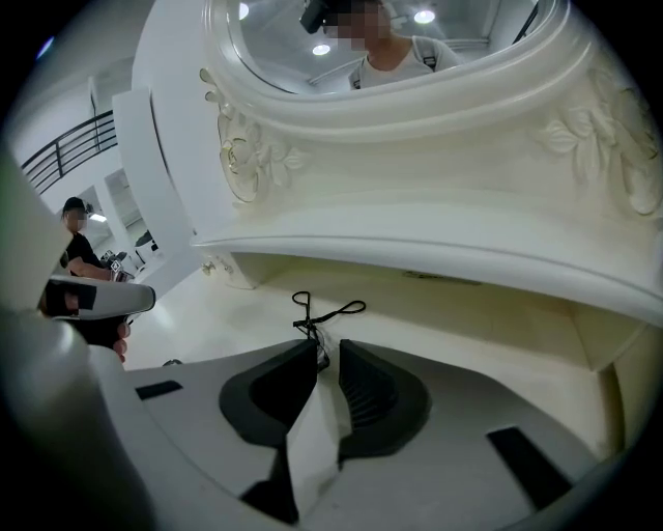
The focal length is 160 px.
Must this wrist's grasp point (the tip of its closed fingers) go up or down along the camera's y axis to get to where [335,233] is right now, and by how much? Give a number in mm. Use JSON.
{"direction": "up", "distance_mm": 67}

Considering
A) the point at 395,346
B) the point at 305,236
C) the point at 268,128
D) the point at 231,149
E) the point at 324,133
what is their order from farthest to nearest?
the point at 231,149, the point at 268,128, the point at 324,133, the point at 395,346, the point at 305,236

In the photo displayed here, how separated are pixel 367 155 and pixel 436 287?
0.150 meters

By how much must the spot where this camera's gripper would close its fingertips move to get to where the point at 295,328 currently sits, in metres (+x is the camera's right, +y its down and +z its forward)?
(-0.026, 0.009, 0.036)

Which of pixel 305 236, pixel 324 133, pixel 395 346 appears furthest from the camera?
pixel 324 133

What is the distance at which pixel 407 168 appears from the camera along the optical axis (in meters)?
0.122

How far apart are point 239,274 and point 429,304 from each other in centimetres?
22.7

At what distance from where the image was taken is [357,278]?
18.2cm

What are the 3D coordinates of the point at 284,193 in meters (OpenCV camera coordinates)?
(-0.068, -0.105, 0.216)

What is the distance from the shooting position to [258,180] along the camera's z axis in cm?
22.6

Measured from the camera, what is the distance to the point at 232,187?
270mm

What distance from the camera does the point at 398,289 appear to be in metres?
0.152

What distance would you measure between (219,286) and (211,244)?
0.135 metres

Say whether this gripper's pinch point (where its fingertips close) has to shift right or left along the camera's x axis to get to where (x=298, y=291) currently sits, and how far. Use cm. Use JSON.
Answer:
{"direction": "left", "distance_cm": 3.1}

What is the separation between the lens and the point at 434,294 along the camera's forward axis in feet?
0.443

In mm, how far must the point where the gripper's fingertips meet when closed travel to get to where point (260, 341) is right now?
73

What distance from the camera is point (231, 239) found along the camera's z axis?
0.127 m

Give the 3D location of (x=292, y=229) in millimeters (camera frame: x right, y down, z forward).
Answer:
(-23, -21, 93)

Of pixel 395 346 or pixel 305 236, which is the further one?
pixel 395 346

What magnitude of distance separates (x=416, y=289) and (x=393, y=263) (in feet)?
0.358

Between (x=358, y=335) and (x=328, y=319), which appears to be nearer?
(x=358, y=335)

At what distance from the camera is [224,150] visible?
22.2 cm

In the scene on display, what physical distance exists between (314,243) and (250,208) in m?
0.262

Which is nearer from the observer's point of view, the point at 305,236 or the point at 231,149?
the point at 305,236

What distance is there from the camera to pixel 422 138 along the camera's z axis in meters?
0.096

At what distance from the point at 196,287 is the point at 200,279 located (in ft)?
0.112

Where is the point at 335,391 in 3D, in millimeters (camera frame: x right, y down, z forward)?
(4, 87, 90)
